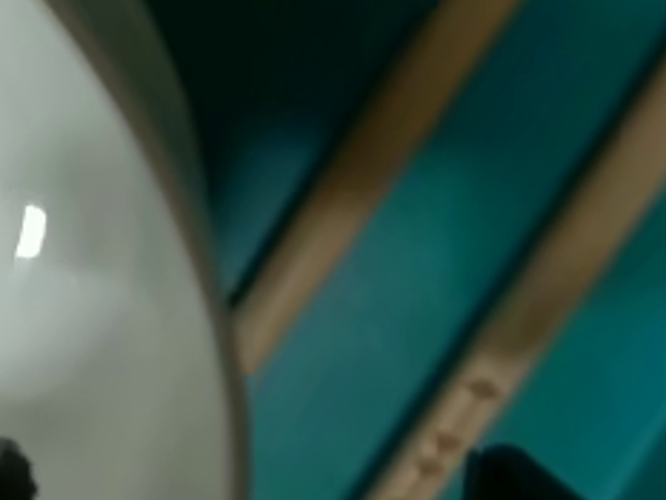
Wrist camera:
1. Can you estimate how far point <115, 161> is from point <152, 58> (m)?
0.014 metres
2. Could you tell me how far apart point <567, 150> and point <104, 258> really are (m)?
0.057 metres
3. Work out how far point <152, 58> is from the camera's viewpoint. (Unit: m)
0.103 metres
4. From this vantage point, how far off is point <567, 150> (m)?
0.108 metres
